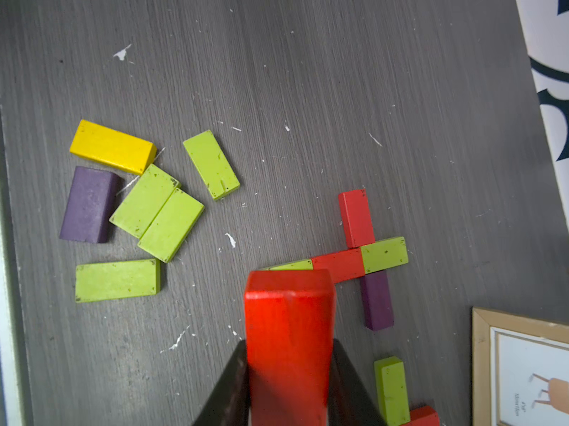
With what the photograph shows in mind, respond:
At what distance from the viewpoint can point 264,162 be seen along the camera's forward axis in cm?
26.4

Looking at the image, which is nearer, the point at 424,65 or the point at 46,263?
the point at 46,263

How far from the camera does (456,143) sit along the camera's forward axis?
331 mm

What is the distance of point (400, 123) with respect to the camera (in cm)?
31.3

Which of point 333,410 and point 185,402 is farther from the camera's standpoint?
point 185,402

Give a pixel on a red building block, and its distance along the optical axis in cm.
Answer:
(288,331), 7.3 cm

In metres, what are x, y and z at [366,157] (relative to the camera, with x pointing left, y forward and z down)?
(-0.102, 0.294, -0.065)

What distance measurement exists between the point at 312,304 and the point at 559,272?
497mm

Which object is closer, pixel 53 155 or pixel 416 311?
pixel 53 155

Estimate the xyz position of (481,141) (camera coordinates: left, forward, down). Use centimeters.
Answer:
(-29.1, 34.4, -9.9)

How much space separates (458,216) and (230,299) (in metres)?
0.308

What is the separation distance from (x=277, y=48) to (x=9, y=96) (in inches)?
10.26

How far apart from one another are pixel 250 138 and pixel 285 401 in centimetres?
23.2

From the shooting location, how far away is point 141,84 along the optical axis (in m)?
0.247

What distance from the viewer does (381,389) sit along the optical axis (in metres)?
0.252

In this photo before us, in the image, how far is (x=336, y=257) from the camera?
0.827ft

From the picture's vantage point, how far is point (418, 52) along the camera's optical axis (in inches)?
13.26

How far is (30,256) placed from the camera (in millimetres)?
210
